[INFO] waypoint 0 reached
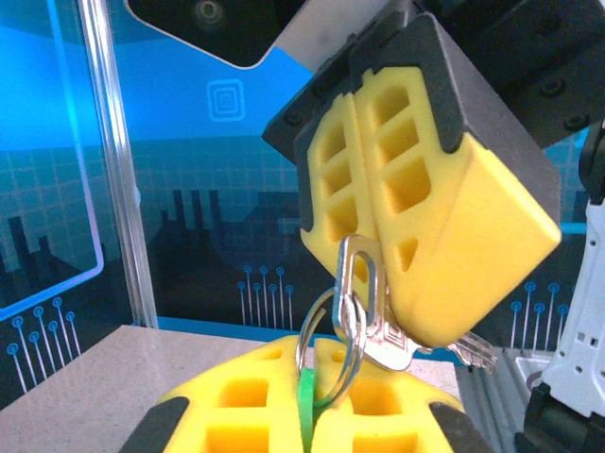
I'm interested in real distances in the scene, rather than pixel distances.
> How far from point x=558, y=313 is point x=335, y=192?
70.7 centimetres
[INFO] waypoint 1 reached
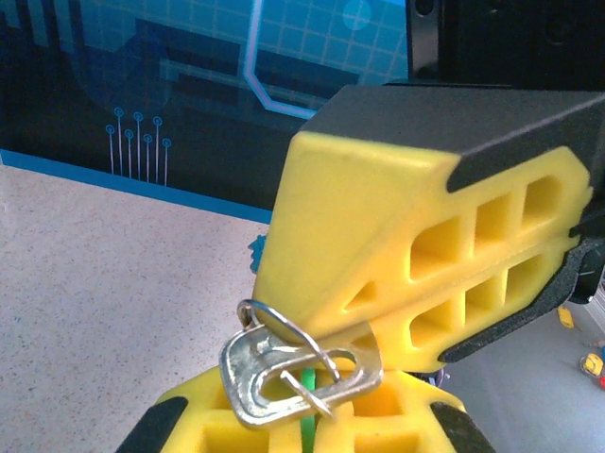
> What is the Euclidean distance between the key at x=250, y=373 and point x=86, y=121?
78.5 centimetres
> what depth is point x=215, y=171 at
73.2 centimetres
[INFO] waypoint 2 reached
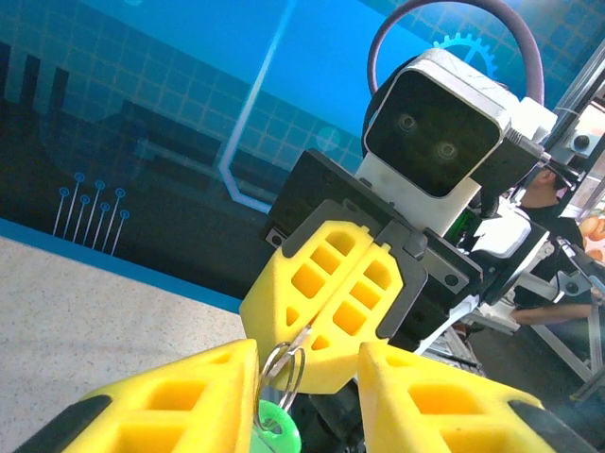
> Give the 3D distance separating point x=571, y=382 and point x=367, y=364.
367.4 centimetres
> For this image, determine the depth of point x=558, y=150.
67.0 centimetres
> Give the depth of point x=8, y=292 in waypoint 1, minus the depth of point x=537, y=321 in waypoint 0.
-17.7 centimetres
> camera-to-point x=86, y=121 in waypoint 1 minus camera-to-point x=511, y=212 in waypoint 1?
63.1 centimetres
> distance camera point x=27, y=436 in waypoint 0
52.7 centimetres
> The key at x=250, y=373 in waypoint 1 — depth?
6.0 centimetres
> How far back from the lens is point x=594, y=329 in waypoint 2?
292.7 centimetres
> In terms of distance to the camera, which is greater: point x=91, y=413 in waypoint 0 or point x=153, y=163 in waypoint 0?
point x=153, y=163 in waypoint 0
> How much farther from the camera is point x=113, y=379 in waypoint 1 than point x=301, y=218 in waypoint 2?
22.0 centimetres
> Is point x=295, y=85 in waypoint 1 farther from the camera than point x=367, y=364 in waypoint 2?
yes
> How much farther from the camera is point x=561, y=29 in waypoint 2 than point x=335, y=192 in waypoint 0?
52.3 centimetres
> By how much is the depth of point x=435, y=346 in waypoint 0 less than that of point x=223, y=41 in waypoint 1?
52.7 centimetres
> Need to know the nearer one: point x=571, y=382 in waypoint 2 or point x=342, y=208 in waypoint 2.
point x=342, y=208 in waypoint 2
